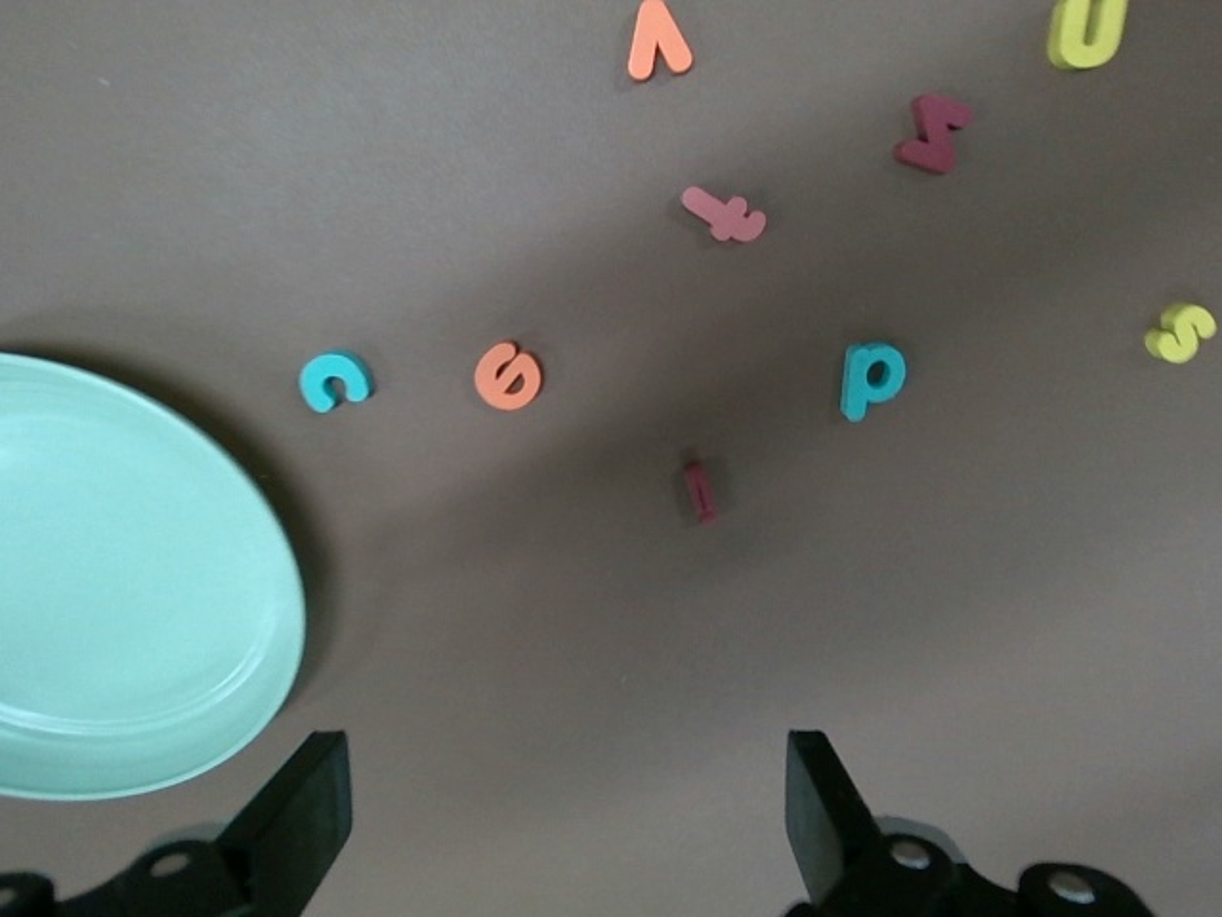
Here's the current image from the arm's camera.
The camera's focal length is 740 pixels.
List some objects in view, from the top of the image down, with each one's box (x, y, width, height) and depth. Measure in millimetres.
orange letter: [628, 0, 65, 82], 253 mm
blue letter: [840, 342, 67, 80], 313 mm
turquoise plate: [0, 355, 306, 445], 313 mm

